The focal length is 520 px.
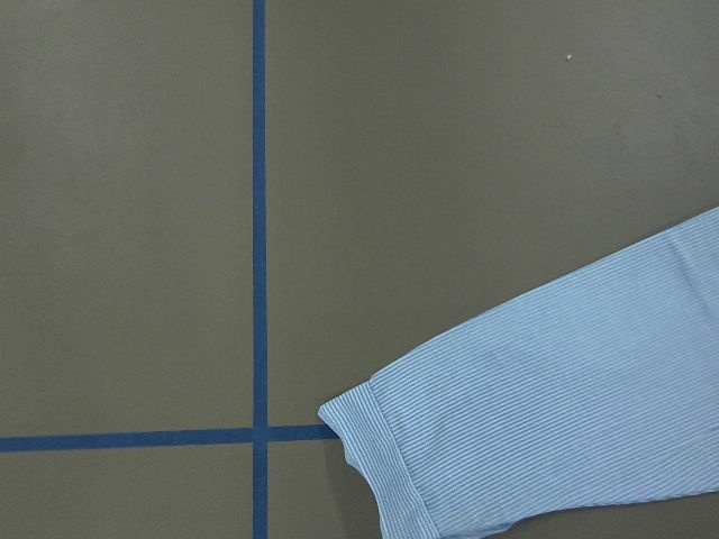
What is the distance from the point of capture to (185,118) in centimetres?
41.8

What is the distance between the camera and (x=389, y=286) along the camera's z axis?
0.381 meters

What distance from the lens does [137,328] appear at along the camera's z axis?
1.250 feet

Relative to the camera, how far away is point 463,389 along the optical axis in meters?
0.359

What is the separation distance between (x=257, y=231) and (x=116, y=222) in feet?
0.362

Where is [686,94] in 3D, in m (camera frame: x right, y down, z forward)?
(0.255, -0.139, 0.406)

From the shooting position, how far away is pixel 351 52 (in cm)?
42.6

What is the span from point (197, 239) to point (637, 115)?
0.351 metres

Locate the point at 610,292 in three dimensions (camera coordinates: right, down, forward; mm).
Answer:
(179, 14, 373)

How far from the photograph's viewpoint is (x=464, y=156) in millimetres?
402

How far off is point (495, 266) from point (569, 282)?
0.173 ft

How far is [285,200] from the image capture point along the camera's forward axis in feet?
1.310

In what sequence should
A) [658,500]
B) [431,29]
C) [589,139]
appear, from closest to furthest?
[658,500]
[589,139]
[431,29]

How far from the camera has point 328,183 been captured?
0.401 m

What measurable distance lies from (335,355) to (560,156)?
22.7 centimetres

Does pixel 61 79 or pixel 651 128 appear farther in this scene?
pixel 61 79

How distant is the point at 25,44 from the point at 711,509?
62.9 cm

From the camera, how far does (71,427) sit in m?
0.367

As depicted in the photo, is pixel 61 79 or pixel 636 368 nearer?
pixel 636 368

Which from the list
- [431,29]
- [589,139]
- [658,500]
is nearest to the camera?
[658,500]

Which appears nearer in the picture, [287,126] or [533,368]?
[533,368]

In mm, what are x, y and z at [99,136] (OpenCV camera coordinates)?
(-209, -109, 418)

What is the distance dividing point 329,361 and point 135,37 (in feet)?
1.039
